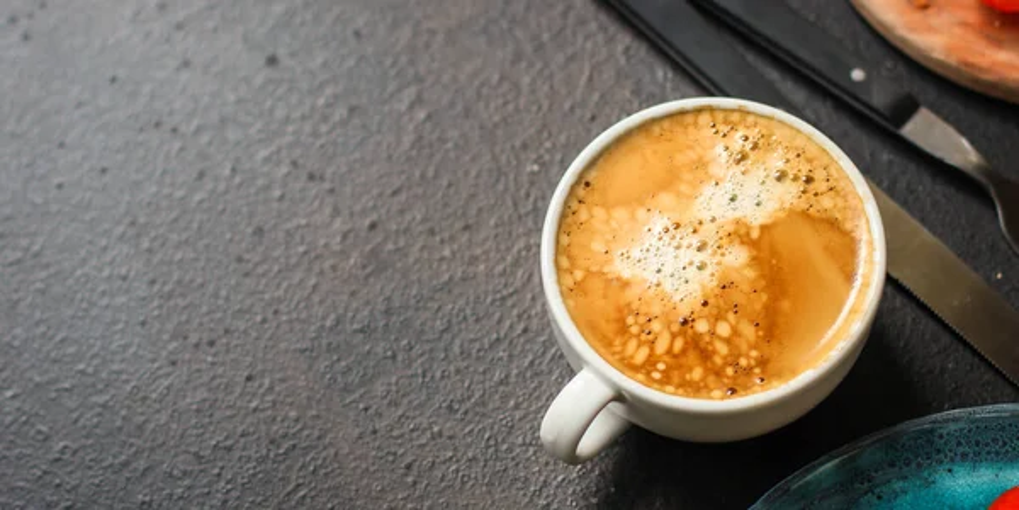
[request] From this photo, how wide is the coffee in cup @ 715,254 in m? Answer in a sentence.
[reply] The span of the coffee in cup @ 715,254 from edge to edge is 0.087 metres.
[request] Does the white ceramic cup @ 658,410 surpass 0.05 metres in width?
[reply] Yes.
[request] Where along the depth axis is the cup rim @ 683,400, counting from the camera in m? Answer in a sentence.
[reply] The depth of the cup rim @ 683,400 is 0.454 metres.
